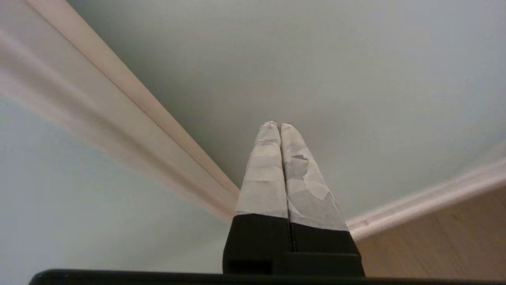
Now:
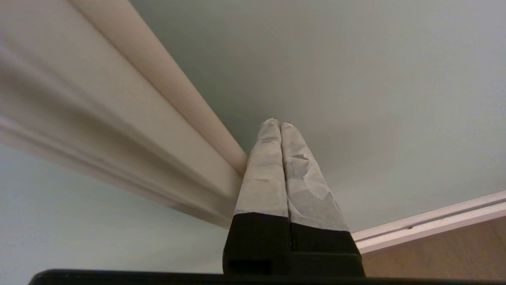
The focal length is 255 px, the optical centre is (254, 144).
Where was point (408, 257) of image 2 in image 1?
[368, 253]
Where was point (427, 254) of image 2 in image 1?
[384, 248]
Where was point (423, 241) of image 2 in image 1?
[381, 236]
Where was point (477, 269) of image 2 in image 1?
[426, 256]
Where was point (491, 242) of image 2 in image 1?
[436, 231]
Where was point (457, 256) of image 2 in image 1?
[410, 247]
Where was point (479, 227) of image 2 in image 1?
[426, 219]
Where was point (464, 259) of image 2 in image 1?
[415, 249]
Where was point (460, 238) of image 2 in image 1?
[411, 230]
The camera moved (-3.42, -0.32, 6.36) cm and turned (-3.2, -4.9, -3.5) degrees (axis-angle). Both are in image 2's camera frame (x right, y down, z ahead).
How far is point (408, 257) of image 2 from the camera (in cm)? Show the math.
Match in image 1: (368, 253)
Lens distortion: small
Without the rotation = (368, 253) rotated by (3.2, 4.9, 3.5) degrees = (386, 248)
Shift in x = 386 - 408 = -22 px
Pixels from centre = 386 - 254 = 132 px
Depth = (focal length * move right - pixels from centre * move ahead) / shift = (255 * (-3.42) - 132 * 6.36) / (-22) = (-872.1 - 839.52) / (-22) = -1711.62 / (-22) = 77.8 cm
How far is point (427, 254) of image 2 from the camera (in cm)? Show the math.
Match in image 1: (384, 248)
Lens distortion: small
Without the rotation = (384, 248) rotated by (3.2, 4.9, 3.5) degrees = (403, 245)
Shift in x = 403 - 427 = -24 px
Pixels from centre = 403 - 254 = 149 px
Depth = (focal length * move right - pixels from centre * move ahead) / shift = (255 * (-3.42) - 149 * 6.36) / (-24) = (-872.1 - 947.64) / (-24) = -1819.74 / (-24) = 75.8 cm
